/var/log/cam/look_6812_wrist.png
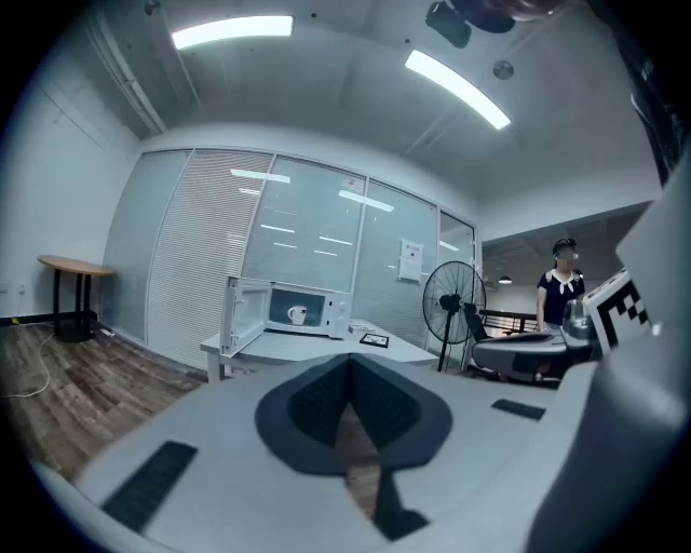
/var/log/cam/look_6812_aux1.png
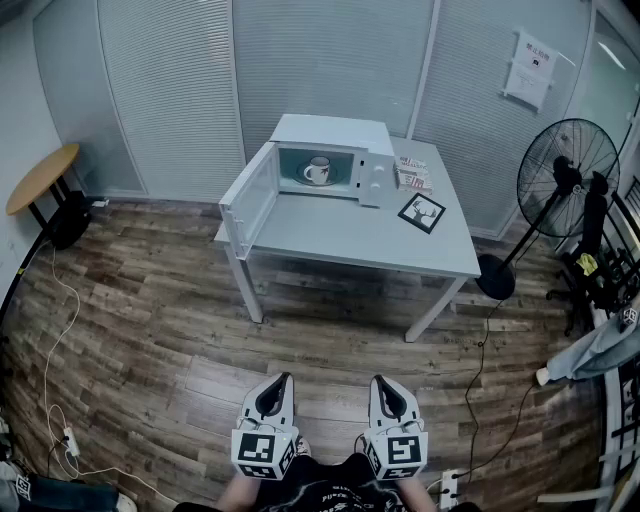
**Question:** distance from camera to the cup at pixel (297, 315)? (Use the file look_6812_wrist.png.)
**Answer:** around 0.81 meters

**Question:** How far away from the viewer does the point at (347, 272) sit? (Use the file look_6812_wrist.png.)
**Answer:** around 1.61 meters

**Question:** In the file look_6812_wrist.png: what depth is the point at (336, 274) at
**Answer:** around 1.58 meters

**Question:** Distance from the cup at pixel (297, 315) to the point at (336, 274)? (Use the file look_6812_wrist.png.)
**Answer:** around 0.82 meters

